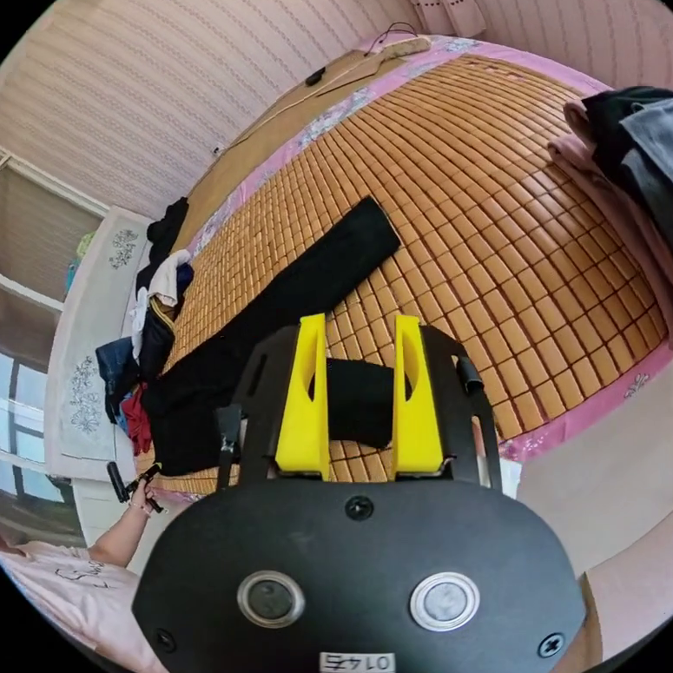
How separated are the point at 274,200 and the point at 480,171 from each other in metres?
0.496

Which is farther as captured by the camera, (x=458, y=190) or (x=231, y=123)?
(x=231, y=123)

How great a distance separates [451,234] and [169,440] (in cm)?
83.4

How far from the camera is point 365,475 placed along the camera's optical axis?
0.880 ft

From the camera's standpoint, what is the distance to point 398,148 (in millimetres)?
365

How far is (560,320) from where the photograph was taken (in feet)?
0.585

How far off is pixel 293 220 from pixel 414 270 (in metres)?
0.321

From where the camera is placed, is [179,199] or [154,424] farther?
[179,199]

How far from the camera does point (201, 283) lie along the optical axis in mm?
698

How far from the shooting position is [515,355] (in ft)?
0.667

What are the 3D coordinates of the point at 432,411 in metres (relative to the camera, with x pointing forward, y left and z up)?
(0.070, -0.029, -0.024)

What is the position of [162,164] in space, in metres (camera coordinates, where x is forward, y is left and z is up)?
(1.150, 1.219, 1.119)

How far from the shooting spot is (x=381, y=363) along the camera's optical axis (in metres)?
0.289

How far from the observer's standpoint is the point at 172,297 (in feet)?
2.345

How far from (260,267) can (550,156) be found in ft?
1.880

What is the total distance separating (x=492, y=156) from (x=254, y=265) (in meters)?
0.511

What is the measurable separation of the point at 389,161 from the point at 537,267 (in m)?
0.323

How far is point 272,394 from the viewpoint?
0.262 ft

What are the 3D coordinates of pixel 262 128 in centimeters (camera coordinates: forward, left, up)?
(92.0, 39.9, 102.7)

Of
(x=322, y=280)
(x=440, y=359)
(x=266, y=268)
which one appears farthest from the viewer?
(x=266, y=268)

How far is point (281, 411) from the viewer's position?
0.246 ft

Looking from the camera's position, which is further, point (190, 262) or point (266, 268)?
point (190, 262)

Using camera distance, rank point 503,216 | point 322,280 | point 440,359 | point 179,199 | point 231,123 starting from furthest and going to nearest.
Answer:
point 179,199 > point 231,123 > point 322,280 > point 503,216 > point 440,359
